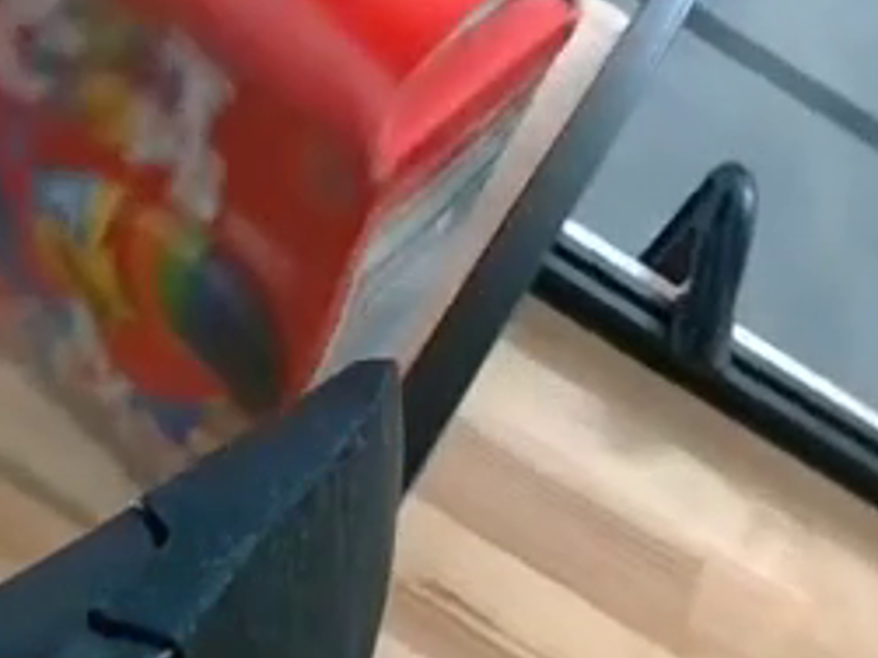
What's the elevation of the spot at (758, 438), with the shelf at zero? 0 millimetres.
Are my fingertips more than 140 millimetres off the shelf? Yes.
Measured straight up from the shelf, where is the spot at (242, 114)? 257 millimetres.
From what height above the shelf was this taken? 358 millimetres.
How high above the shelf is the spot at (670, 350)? 17 millimetres.
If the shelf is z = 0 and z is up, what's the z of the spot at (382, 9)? 272 millimetres.
